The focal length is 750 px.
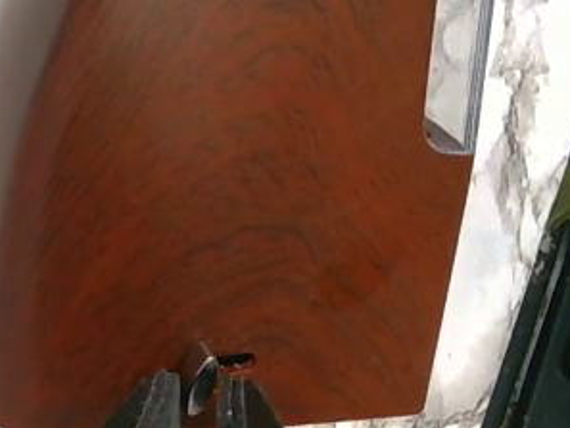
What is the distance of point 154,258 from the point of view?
0.453 ft

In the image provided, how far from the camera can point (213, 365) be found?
0.472ft

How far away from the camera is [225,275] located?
14.5cm

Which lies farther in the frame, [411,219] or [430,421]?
[430,421]

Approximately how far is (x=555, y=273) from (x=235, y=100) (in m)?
0.359

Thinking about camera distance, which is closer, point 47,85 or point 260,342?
point 47,85

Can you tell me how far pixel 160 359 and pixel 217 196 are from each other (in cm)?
3.4

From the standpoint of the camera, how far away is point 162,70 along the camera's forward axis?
129mm

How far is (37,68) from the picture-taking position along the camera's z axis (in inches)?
4.90

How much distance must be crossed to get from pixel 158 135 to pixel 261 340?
0.156 feet

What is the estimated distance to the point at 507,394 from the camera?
42.0 centimetres

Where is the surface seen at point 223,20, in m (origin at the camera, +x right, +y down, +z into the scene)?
(-0.011, -0.033, 0.131)

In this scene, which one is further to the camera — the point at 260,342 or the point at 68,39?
the point at 260,342

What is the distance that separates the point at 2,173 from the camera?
5.06 inches

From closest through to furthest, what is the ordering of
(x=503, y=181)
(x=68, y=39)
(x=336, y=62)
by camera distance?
(x=68, y=39) < (x=336, y=62) < (x=503, y=181)

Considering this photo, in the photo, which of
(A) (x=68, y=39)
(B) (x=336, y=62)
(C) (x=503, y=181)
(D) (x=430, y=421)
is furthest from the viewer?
(C) (x=503, y=181)

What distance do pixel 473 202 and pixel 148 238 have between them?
1.064 feet

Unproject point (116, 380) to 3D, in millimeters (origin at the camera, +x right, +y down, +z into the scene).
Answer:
(-33, 32, 141)

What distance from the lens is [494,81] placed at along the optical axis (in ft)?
1.504

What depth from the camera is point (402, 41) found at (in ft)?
0.483

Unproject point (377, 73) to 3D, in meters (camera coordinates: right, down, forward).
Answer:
(0.017, -0.026, 0.147)

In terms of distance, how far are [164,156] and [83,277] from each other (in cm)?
2.6

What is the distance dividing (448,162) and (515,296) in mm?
294
